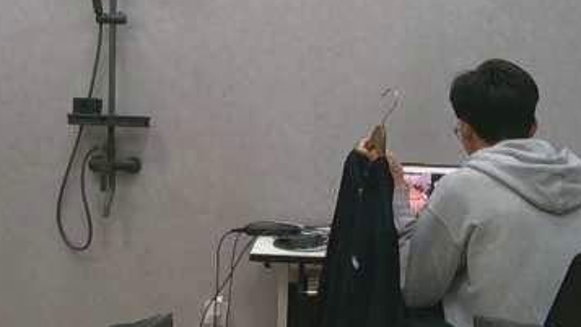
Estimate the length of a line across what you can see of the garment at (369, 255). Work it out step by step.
Actual size ≈ 17.1 cm
Opposite edges: (327, 251), (399, 258)
Size in pixels = √((399 − 327)² + (258 − 251)²) = 72 px
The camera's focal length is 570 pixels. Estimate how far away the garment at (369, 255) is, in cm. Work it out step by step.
Distance from the camera = focal length × actual size / size in pixels = 570 × 17.1 / 72 = 135.4 cm
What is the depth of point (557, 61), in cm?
218.9
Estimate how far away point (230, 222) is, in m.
2.212
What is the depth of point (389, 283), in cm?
127.7
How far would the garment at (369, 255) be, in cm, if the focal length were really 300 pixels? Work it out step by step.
Distance from the camera = focal length × actual size / size in pixels = 300 × 17.1 / 72 = 71.2 cm
